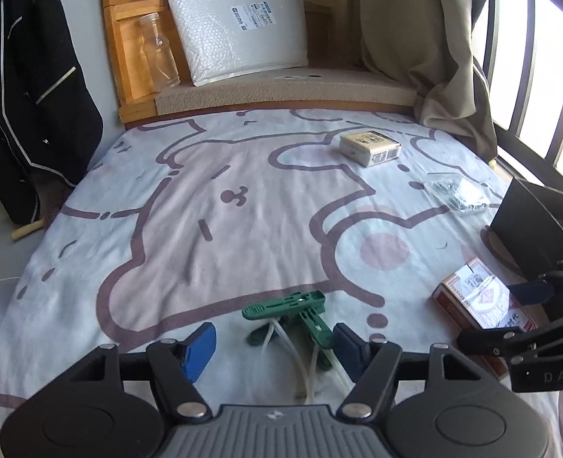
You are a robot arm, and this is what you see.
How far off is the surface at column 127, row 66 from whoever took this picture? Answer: 450 mm
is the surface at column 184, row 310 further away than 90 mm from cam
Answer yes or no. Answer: Yes
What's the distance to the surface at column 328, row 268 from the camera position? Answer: 210 mm
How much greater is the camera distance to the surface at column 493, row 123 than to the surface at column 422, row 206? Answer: 219 mm
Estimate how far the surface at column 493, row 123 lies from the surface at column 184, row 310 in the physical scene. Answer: 740 mm
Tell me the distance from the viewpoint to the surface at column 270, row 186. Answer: 298 mm
